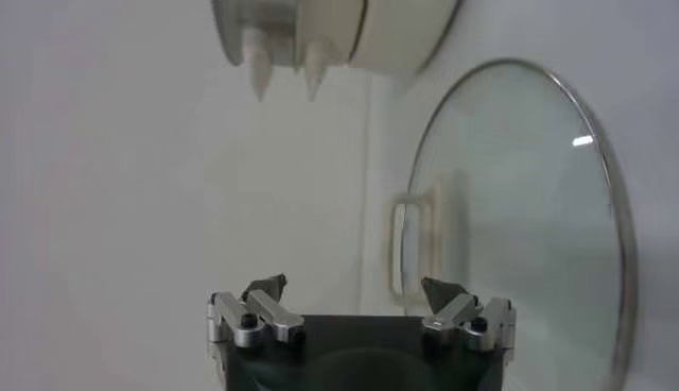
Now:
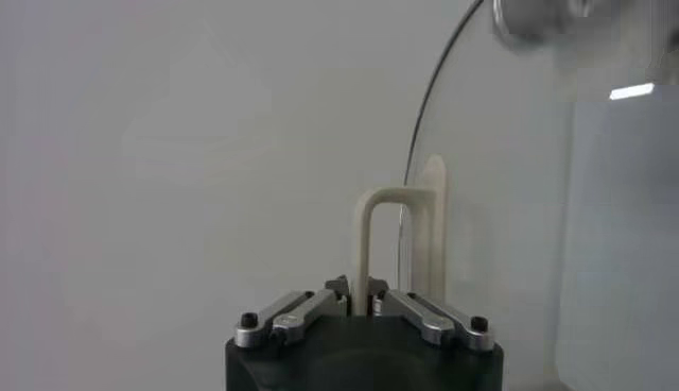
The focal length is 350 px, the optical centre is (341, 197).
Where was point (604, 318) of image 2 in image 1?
[373, 277]
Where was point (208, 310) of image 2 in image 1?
[52, 293]
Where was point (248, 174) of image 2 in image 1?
[96, 170]
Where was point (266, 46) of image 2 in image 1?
[116, 62]
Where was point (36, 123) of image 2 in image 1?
out of view
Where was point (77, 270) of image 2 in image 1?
out of view
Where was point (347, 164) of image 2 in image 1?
[184, 161]
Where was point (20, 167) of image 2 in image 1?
out of view
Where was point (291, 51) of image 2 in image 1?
[137, 67]
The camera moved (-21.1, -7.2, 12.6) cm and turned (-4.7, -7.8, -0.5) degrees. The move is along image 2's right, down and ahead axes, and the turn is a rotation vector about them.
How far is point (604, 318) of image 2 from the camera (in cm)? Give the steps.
Same point in image 1: (373, 277)
Lens distortion: small
Without the rotation = (373, 277) rotated by (4.7, 7.8, 0.5) degrees = (421, 249)
Disparity in x = 421 - 604 = -183 px
Pixels from centre = 421 - 341 = 80 px
Depth = (focal length × move right - pixels from centre × move ahead) / disparity = (350 × (-21.1) - 80 × 12.6) / (-183) = (-7385 - 1008) / (-183) = -8393 / (-183) = 45.9 cm
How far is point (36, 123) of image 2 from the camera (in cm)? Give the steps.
Same point in image 1: out of view, so can't triangulate
Estimated depth ≈ 55.9 cm
